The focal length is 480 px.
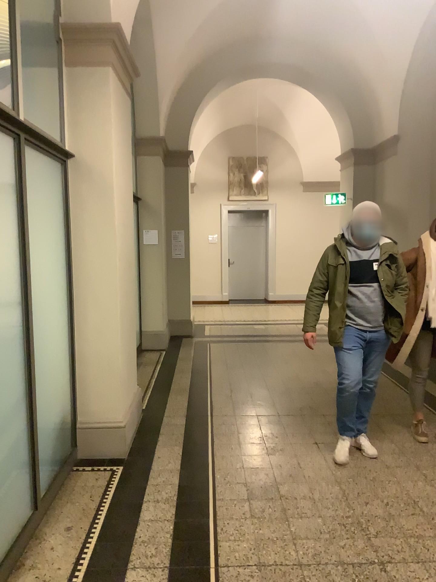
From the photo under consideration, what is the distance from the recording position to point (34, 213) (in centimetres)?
298

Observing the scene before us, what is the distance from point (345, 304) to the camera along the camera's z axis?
3.45m

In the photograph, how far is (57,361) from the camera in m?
3.32

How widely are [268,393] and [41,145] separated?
130 inches

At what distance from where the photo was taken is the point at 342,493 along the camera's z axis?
302 cm

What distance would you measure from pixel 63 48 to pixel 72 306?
1783mm

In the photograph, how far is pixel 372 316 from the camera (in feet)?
11.1

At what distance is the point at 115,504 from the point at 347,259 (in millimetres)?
2206

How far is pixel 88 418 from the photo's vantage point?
356 centimetres

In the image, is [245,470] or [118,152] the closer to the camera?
[245,470]

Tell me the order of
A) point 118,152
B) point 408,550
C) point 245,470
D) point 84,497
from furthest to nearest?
point 118,152 > point 245,470 > point 84,497 > point 408,550

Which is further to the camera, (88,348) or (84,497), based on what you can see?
(88,348)

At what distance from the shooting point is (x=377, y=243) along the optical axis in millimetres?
3461

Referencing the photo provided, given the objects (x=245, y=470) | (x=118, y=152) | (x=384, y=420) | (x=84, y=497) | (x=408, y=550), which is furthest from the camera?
(x=384, y=420)

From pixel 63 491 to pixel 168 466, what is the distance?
72 centimetres

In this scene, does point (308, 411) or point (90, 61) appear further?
point (308, 411)

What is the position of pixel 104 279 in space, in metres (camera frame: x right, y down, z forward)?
(-0.83, -0.04, 3.56)

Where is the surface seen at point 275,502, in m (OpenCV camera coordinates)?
(0.35, 1.31, 2.91)

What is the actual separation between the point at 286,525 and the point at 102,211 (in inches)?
93.9

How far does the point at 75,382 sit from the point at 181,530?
139 centimetres

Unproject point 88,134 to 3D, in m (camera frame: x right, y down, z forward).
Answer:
(-0.91, -1.06, 3.41)

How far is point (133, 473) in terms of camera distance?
10.8 ft

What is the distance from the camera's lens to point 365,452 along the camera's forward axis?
140 inches
